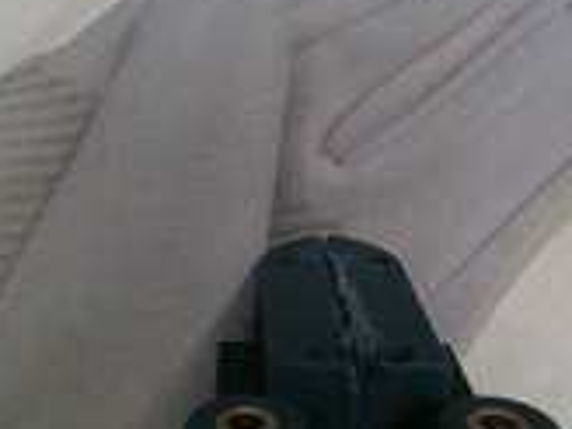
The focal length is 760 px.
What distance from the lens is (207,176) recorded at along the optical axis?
0.354 ft

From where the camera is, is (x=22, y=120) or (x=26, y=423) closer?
(x=26, y=423)

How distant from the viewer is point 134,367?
0.094m

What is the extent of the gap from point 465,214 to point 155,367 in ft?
0.160

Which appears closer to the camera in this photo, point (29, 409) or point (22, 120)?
point (29, 409)

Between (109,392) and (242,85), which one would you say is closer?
(109,392)

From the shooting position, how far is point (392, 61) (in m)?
0.128

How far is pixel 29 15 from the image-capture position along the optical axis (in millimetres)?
147

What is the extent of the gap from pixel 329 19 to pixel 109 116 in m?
0.045

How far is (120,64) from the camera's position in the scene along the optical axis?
12.6 cm

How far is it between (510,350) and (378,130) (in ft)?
0.131

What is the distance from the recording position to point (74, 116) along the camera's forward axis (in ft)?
0.391

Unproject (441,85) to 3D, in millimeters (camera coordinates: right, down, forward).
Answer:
(26, -22, 130)

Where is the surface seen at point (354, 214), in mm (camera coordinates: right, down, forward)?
(10, 0, 111)

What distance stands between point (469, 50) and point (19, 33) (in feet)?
0.273

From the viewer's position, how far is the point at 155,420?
0.092 meters

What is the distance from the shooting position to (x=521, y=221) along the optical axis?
111 millimetres

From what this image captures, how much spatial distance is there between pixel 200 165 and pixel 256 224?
13mm

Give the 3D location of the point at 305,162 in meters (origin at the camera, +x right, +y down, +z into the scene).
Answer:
(0.003, -0.008, 0.115)

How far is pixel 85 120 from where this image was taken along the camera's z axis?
11.9 centimetres

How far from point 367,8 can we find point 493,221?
51 millimetres
